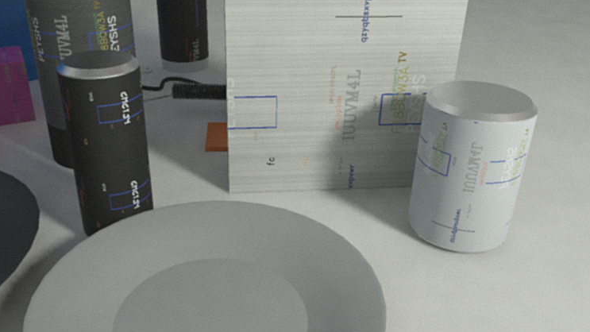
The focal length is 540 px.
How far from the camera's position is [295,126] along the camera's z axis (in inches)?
17.44

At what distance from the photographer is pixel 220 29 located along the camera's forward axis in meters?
0.980

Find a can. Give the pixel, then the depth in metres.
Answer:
(106, 136), 0.350 metres

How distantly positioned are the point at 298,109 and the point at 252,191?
84 mm

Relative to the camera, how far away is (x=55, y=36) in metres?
0.434

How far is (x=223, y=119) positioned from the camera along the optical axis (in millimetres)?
609

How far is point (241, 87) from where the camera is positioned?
42.1 centimetres

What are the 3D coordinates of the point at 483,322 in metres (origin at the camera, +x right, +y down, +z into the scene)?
(0.116, 0.096, 0.340)

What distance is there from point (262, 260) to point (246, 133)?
11.4 cm

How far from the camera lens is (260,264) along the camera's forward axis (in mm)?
374

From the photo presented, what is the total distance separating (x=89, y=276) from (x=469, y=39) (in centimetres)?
81.7

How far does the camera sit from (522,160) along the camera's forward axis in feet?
1.226

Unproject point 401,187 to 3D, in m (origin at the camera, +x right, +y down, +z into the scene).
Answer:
(0.094, 0.019, 0.484)

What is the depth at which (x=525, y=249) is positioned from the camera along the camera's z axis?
410mm

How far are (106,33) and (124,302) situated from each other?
0.231m
